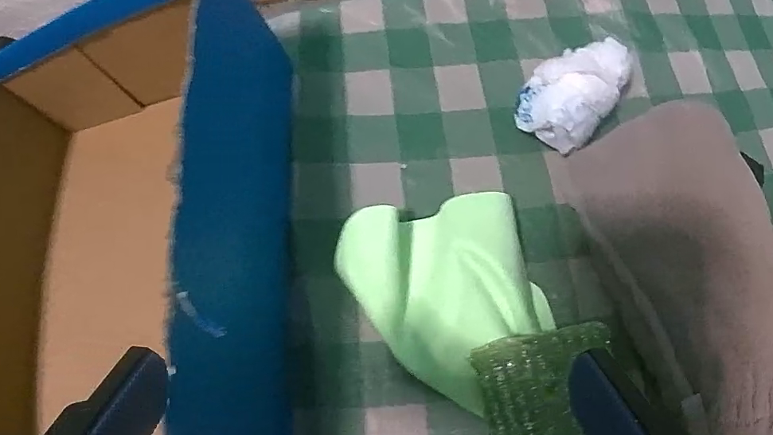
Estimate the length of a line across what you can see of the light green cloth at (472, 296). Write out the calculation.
Actual size ~ 8.1 cm
Edges: (376, 330), (527, 278)
Size in pixels = sqrt((527 - 376)**2 + (330 - 278)**2) = 160 px
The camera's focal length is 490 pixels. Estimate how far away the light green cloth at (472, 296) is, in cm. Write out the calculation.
Depth = focal length * actual size / size in pixels = 490 * 8.1 / 160 = 24.8 cm
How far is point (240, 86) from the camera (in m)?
0.229
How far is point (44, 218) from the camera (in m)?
0.326
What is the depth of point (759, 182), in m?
0.222
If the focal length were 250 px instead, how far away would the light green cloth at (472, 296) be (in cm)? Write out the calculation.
Depth = focal length * actual size / size in pixels = 250 * 8.1 / 160 = 12.7 cm
